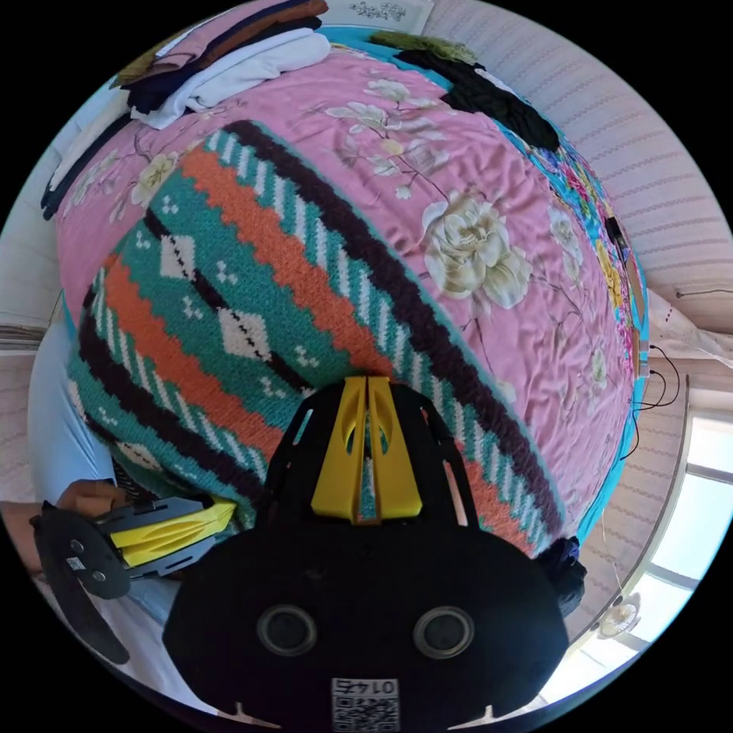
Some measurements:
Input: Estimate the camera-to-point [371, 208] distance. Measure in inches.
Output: 8 inches
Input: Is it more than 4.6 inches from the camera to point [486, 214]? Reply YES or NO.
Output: YES
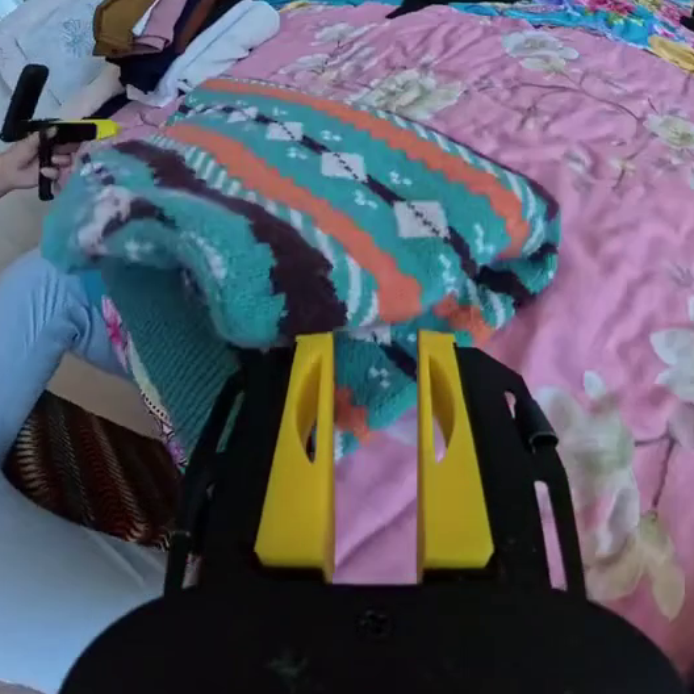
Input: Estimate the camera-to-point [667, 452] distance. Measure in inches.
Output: 7 inches
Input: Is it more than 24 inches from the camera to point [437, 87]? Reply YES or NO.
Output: NO
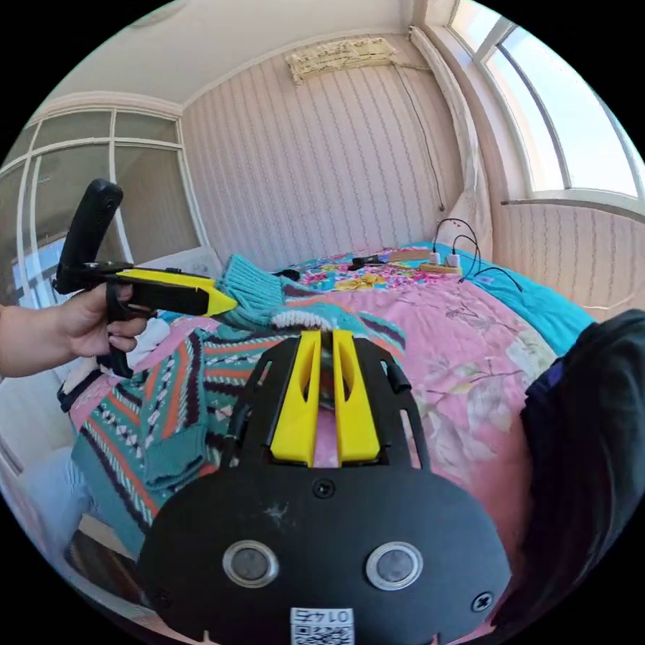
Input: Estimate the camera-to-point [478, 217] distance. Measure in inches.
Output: 46 inches
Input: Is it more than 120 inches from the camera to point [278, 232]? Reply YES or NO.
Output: NO
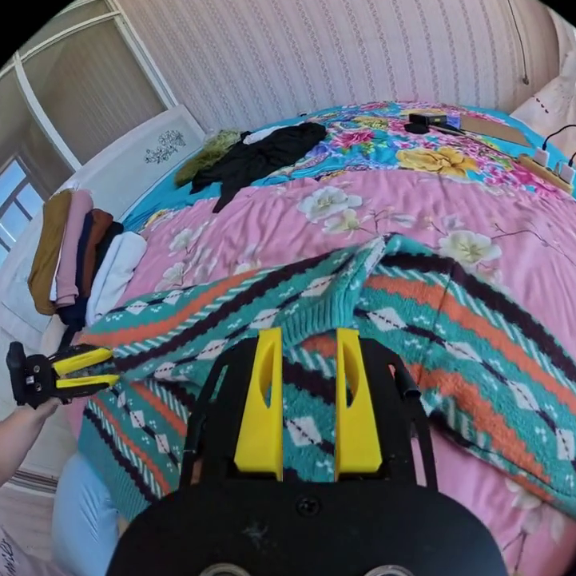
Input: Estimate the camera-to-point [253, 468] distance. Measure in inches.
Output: 2 inches
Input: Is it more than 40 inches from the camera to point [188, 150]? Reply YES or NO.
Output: YES
